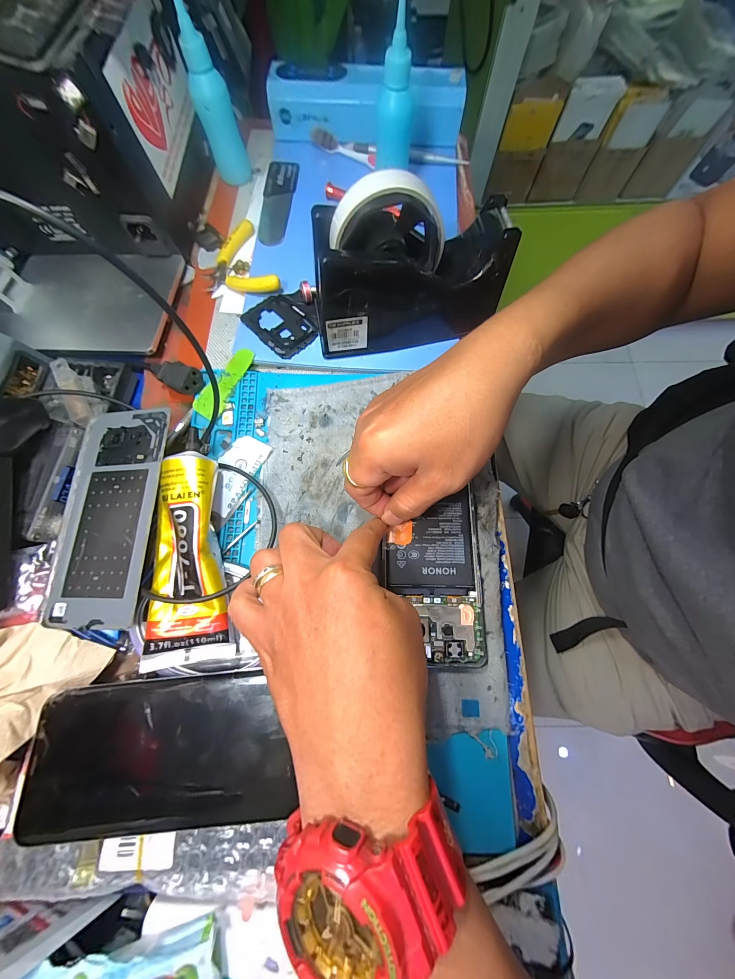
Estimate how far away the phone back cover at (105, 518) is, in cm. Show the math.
Edge pixels: (130, 411), (84, 630)
Real span across the line of sight: about 16.2 cm
Span in the image = sqrt((130 - 84)^2 + (630 - 411)^2) = 224 px
Focal length: about 310 px
Depth = focal length * real span / span in the image = 310 * 16.2 / 224 = 22.4 cm
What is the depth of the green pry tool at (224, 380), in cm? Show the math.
Edge pixels: (247, 349), (202, 416)
Real span across the line of sight: about 7.2 cm
Span in the image = sqrt((247 - 202)^2 + (416 - 349)^2) = 81 px
Depth = focal length * real span / span in the image = 310 * 7.2 / 81 = 27.6 cm
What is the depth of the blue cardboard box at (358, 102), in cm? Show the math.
Edge pixels: (267, 103), (463, 108)
Real span across the line of sight: about 21.4 cm
Span in the image = sqrt((463 - 267)^2 + (108 - 103)^2) = 196 px
Depth = focal length * real span / span in the image = 310 * 21.4 / 196 = 33.8 cm
